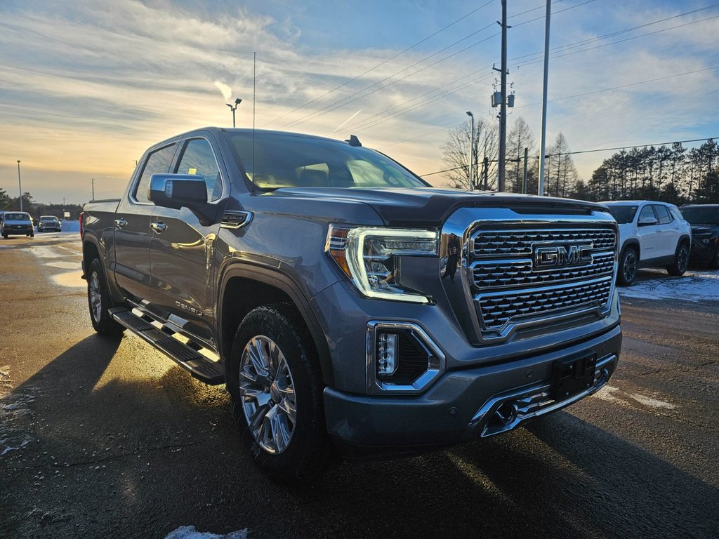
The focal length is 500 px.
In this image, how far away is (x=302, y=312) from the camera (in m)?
2.19

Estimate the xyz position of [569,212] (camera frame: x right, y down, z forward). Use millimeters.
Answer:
(1069, -291, 2537)

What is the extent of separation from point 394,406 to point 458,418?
0.26 m

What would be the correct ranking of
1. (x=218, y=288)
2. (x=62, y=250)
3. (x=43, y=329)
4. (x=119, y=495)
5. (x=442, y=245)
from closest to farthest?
(x=442, y=245) < (x=119, y=495) < (x=218, y=288) < (x=43, y=329) < (x=62, y=250)

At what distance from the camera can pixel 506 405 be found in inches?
82.0

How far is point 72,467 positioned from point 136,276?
1957 mm

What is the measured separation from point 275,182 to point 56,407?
221cm

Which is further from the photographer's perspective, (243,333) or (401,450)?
(243,333)

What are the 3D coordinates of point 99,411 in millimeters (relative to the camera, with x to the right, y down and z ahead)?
(-1775, 970, 3404)

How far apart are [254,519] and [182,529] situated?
0.30 meters

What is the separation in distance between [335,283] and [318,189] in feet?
3.17

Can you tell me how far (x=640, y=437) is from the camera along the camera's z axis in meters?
3.05

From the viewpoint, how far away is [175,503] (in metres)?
2.33

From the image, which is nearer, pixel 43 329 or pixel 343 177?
pixel 343 177

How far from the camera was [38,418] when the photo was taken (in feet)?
10.8

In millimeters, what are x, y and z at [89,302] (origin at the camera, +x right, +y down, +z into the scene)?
(-3161, 391, 5844)

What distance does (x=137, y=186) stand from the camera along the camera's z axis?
481 centimetres

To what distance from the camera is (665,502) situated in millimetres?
2355

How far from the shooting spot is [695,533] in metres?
2.13

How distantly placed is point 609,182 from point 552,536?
80352mm

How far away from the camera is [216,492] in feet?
7.97

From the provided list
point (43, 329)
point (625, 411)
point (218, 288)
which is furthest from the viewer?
point (43, 329)

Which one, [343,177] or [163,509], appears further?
[343,177]
